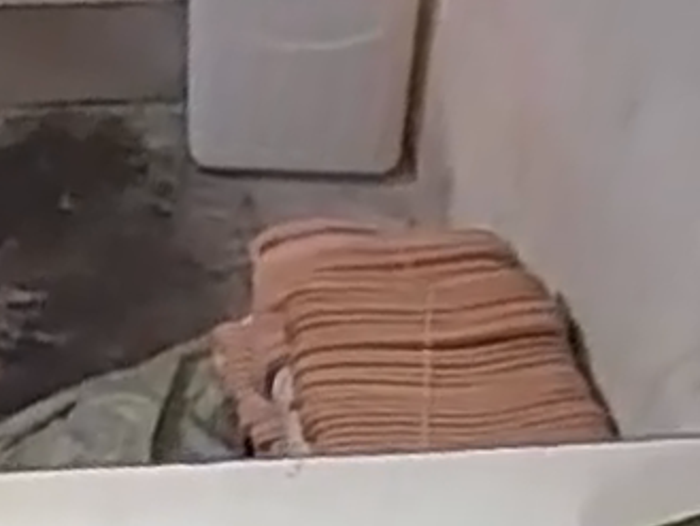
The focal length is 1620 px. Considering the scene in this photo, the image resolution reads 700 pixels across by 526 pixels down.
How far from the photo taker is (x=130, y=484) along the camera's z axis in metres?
0.688

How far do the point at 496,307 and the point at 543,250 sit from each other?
46.9 cm

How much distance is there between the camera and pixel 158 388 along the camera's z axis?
1756 mm

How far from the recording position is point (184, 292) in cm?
179.7

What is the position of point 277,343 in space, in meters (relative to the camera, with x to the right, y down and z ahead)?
(-0.065, 0.072, 1.453)

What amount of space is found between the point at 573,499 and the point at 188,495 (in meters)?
0.159

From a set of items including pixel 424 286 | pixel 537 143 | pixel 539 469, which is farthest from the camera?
pixel 537 143

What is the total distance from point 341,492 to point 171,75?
1.430m

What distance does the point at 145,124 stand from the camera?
82.74 inches

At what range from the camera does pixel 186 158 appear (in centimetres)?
204.6

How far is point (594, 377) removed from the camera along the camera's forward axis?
1368 mm

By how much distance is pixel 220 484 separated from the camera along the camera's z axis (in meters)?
0.691

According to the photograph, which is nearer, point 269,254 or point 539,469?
point 539,469

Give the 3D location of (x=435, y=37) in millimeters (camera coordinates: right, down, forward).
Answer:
(96, -256, 1859)

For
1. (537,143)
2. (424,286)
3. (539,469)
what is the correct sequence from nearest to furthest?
(539,469)
(424,286)
(537,143)

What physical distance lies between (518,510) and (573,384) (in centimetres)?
69.9

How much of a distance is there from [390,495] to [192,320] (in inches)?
42.57

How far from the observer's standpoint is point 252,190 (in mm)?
2017

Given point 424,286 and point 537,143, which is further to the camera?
point 537,143

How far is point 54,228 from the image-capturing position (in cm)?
189.1

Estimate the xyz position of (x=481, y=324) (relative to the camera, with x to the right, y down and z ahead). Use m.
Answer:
(0.112, 0.053, 1.416)

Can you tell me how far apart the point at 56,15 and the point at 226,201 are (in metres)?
0.324
